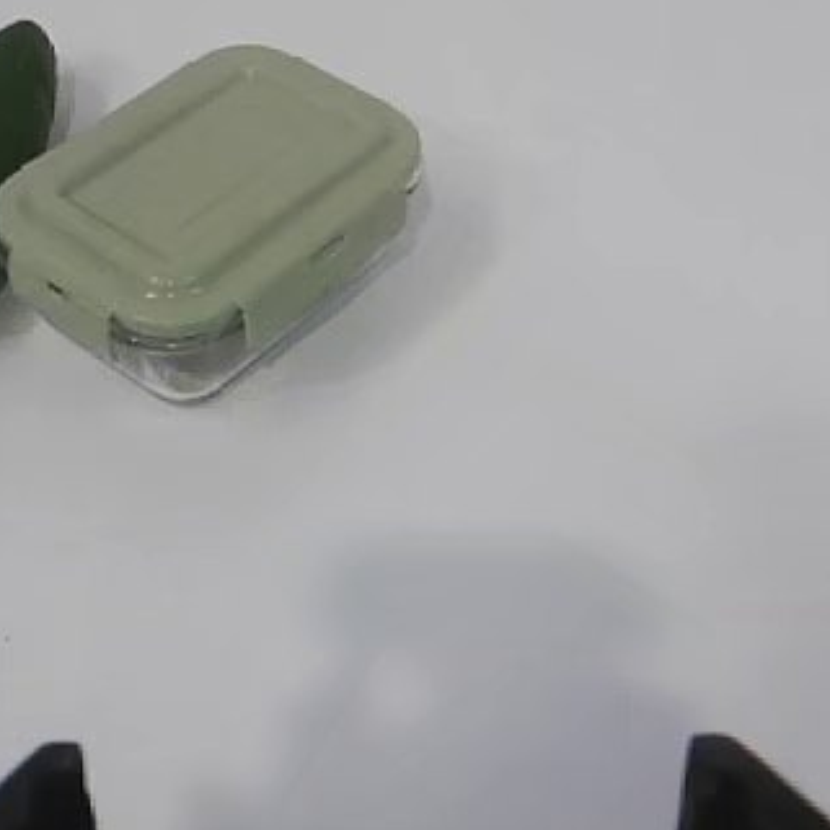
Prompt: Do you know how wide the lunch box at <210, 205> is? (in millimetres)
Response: Looks like 141mm.

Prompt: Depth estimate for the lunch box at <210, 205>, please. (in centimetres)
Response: Looks like 42.2cm.

